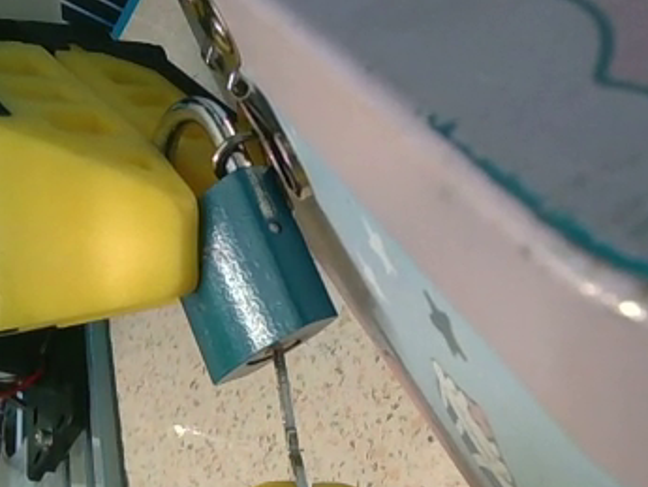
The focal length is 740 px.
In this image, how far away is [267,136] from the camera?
10.7cm

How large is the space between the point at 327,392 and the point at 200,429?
0.285 ft

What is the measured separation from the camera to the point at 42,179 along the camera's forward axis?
0.347 ft

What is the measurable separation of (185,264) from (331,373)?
0.159m

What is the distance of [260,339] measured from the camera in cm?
10.2

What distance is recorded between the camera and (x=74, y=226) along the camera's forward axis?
0.107 meters

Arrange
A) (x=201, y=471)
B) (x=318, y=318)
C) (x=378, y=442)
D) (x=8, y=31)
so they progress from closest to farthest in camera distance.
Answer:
1. (x=318, y=318)
2. (x=8, y=31)
3. (x=378, y=442)
4. (x=201, y=471)

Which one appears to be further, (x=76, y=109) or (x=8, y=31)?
(x=8, y=31)

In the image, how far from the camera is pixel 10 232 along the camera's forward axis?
4.22 inches

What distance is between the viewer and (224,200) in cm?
10.6

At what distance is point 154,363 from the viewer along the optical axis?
0.375 meters

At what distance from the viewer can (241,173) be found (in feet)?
0.351

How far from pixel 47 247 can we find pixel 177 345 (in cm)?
26.0

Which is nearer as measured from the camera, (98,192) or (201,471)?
(98,192)

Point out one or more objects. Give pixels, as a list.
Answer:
- key (290,420)

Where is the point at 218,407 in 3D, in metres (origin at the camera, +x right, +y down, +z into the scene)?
(-0.045, 0.070, 0.313)

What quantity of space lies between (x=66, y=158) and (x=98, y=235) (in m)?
0.012

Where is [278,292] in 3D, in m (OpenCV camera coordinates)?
(-0.006, 0.007, 0.103)
